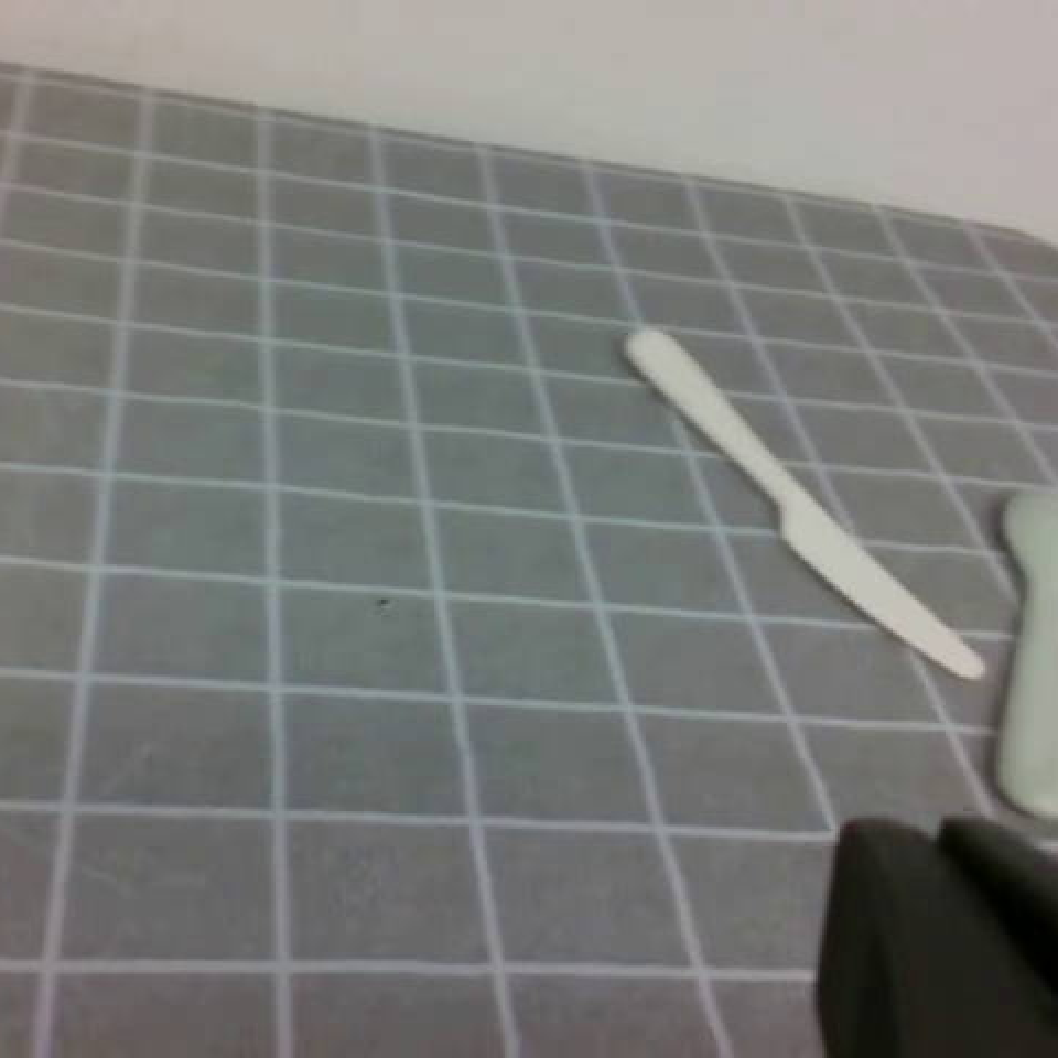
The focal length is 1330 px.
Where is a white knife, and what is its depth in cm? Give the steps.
Position in the image: (794, 501)
Endpoints: (629, 336), (952, 673)
Size in pixels = sqrt((952 - 629)**2 + (673 - 336)**2) = 467 px
True size ~ 17.4 cm
Distance from the camera = focal length * true size / size in pixels = 1330 * 17.4 / 467 = 49.6 cm
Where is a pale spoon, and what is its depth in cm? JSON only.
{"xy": [1041, 662], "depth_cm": 45.0}
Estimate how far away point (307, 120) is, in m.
0.598
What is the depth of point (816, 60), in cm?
61.3
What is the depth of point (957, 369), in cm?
58.8
